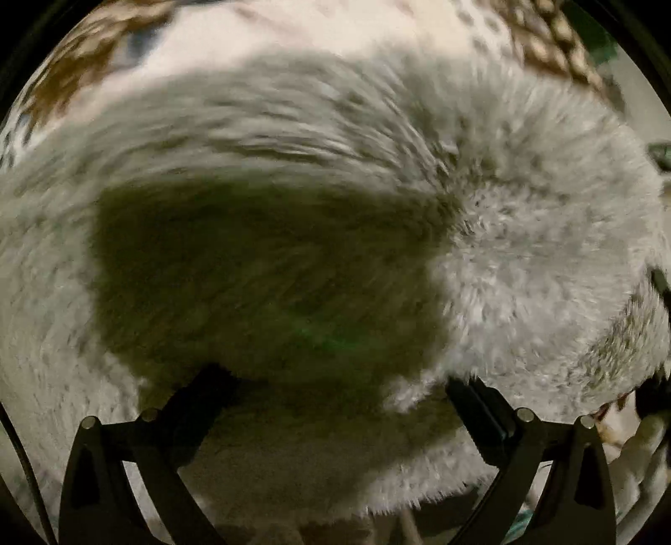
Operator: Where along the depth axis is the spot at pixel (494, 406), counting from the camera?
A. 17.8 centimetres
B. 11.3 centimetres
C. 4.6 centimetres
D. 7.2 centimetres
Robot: D.
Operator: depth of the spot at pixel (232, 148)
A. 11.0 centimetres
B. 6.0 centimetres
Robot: B.
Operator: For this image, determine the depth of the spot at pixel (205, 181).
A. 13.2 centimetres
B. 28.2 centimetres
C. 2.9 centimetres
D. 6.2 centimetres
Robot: D.
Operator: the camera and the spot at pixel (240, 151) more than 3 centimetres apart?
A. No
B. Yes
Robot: B.
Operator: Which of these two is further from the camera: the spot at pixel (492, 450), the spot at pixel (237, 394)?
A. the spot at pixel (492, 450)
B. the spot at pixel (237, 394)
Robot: B.
